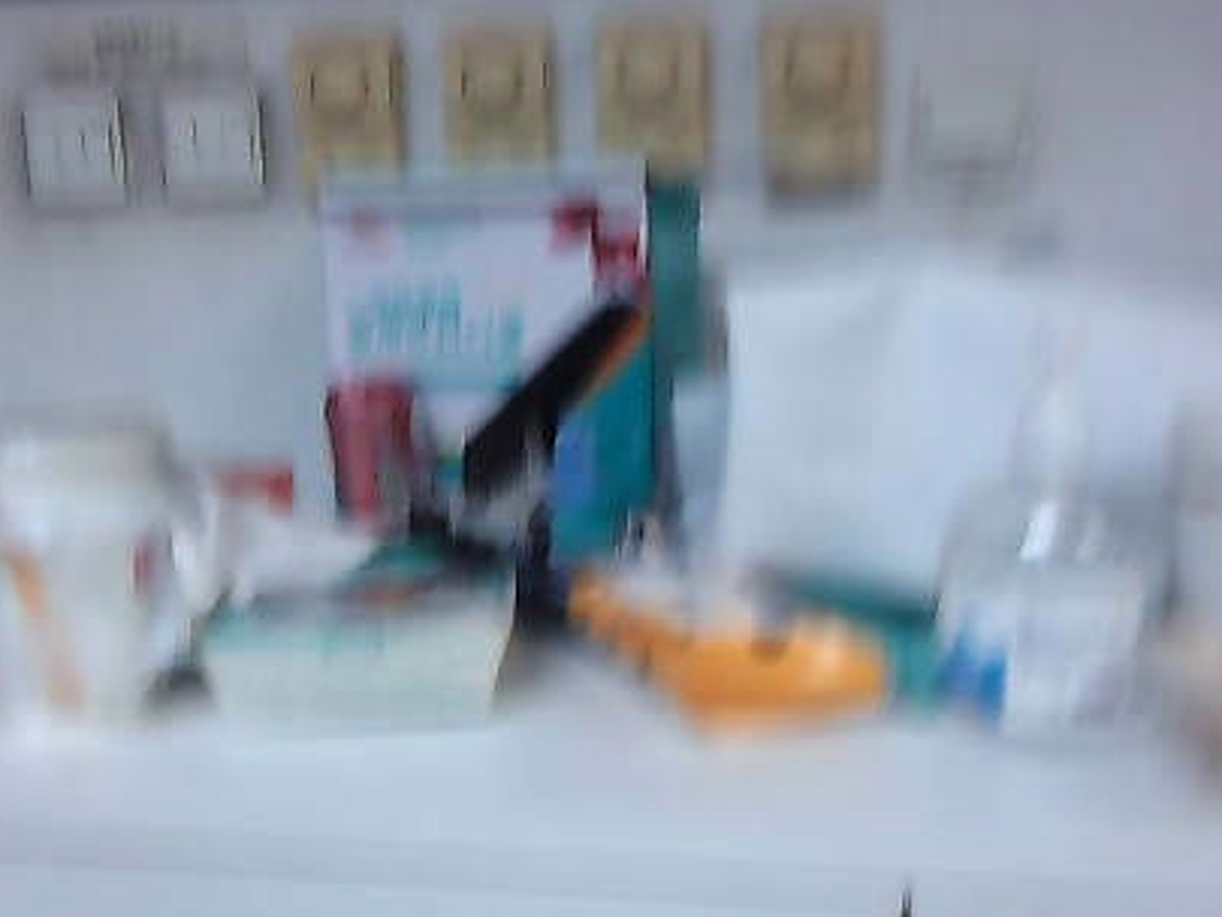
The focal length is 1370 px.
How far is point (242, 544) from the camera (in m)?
0.79
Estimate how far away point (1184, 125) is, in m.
1.03
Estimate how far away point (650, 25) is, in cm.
107.3
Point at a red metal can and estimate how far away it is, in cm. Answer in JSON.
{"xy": [372, 411], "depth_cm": 88.6}
